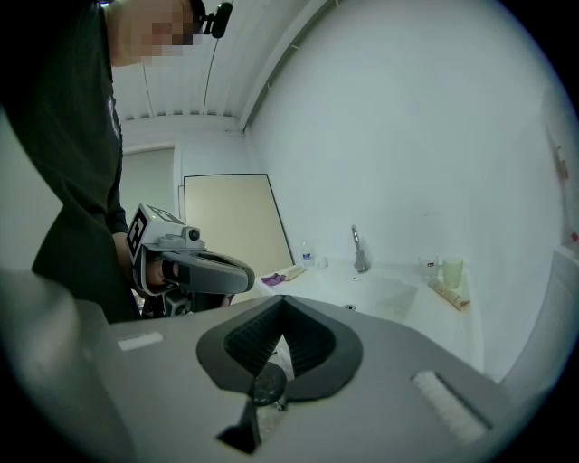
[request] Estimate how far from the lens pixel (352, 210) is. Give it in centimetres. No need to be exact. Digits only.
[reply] 73
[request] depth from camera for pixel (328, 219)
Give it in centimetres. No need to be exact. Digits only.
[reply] 88
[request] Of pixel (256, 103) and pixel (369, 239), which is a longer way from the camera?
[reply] pixel (256, 103)
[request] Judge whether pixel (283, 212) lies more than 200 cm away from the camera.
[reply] No.
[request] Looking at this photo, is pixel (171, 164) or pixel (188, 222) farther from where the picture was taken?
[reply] pixel (171, 164)
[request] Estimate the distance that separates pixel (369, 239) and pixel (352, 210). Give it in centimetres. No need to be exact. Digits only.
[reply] 19
